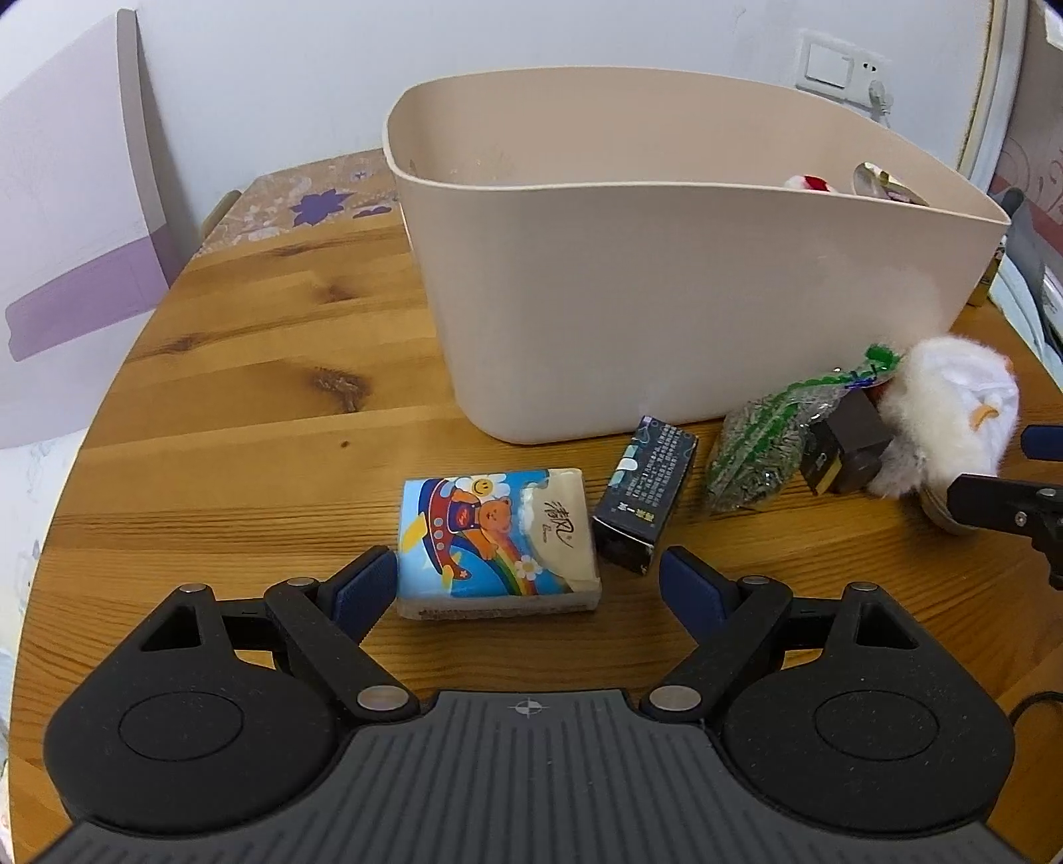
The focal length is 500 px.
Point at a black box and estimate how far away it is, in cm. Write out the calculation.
Position in the image: (632, 511)
Edges: (609, 480), (671, 506)
Size in the image = √((671 − 609)² + (506 − 480)²) = 67 px
Actual size ≈ 2.3 cm
Depth = focal length × actual size ÷ size in the image = 500 × 2.3 ÷ 67 = 17.2 cm
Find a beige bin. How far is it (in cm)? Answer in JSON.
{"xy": [614, 250], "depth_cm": 12.5}
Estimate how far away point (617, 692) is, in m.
0.062
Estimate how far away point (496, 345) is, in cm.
15.6
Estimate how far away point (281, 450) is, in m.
0.213
